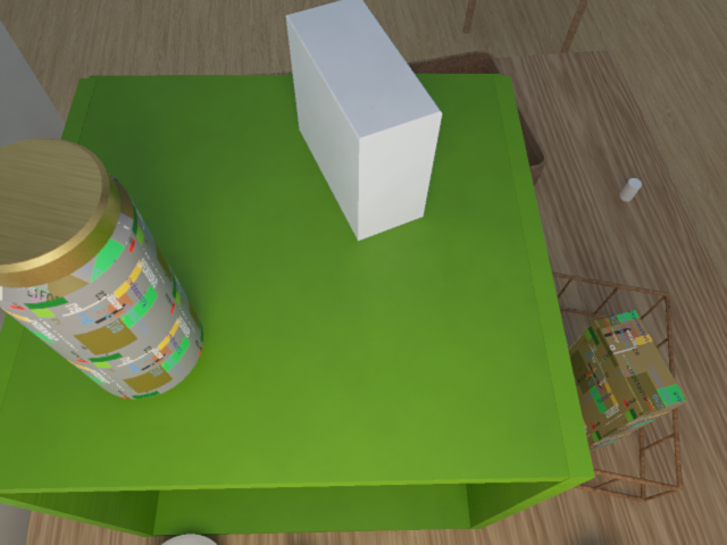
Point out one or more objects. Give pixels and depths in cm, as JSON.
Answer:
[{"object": "jar", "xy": [91, 271], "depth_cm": 21.0}, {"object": "box", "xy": [362, 115], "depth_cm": 29.4}]

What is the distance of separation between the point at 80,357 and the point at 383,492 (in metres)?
0.394

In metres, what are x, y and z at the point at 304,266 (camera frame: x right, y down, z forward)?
(-0.037, -0.004, 0.360)

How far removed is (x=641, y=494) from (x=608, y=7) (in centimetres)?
226.3

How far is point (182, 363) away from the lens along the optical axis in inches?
12.02

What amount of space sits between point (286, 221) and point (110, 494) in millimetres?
272

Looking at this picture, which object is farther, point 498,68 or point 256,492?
point 498,68

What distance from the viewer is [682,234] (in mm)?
744

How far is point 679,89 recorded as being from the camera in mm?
2071

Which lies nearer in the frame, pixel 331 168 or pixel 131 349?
pixel 131 349

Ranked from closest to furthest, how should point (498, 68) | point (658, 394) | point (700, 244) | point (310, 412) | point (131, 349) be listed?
point (131, 349) → point (310, 412) → point (658, 394) → point (700, 244) → point (498, 68)

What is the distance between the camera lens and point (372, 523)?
556 mm

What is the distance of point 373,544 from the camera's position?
0.559 metres

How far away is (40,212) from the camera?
20.1 cm

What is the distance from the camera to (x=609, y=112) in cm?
84.8

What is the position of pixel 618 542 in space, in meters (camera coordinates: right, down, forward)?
(0.254, 0.269, 0.564)

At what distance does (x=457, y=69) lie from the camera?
0.864m

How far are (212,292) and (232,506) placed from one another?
1.011 feet
